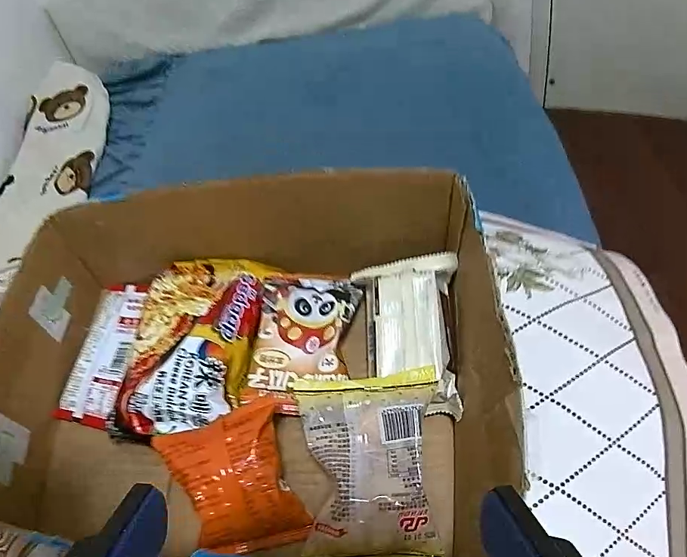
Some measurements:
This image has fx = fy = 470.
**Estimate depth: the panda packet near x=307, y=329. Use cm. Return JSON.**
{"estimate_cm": 32.7}

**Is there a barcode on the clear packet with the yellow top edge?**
Yes, there is.

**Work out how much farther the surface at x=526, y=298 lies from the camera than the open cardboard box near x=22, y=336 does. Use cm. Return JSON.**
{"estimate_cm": 6.4}

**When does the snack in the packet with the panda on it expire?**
I can't tell its expiry date from this photo.

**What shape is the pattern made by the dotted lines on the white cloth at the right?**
The dotted lines cross to form diamond shapes.

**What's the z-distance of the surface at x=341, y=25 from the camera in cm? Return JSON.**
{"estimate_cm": 125.6}

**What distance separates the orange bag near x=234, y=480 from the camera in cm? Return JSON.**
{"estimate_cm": 25.9}

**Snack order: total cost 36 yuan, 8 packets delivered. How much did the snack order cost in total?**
36 yuan.

